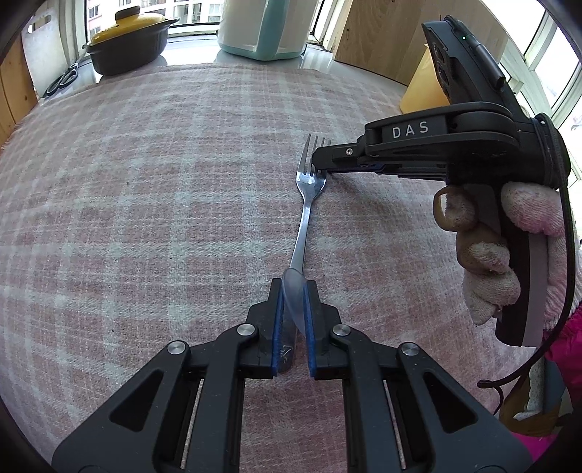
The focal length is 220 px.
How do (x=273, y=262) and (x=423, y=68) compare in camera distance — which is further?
(x=423, y=68)

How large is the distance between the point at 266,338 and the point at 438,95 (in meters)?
0.354

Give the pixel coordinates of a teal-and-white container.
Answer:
(262, 28)

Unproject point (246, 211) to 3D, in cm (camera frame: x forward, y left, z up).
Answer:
(15.2, 3.1, 1.3)

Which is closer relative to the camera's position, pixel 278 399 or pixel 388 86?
pixel 278 399

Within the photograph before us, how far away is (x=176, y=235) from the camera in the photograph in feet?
0.431

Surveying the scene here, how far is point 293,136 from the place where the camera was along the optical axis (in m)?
0.202

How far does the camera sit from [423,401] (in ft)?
0.129

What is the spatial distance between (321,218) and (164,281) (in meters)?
0.115

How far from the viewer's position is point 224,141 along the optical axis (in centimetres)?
18.0

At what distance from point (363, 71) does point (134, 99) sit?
45.5 cm

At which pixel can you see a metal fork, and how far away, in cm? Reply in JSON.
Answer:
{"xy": [304, 215], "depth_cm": 16.0}

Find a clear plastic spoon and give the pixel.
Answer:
(294,302)

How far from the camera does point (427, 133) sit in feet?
0.269

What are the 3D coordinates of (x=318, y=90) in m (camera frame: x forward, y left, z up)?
(0.268, -0.036, 0.195)

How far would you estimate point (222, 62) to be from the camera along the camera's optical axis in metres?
0.271

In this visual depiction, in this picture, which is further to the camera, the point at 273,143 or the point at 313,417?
the point at 273,143

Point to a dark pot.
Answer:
(127, 39)

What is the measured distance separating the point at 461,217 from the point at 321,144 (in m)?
0.149

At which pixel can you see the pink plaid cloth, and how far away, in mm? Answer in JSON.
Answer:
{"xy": [163, 203], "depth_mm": 139}

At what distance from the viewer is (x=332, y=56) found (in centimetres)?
38.8

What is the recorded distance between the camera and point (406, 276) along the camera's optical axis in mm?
157
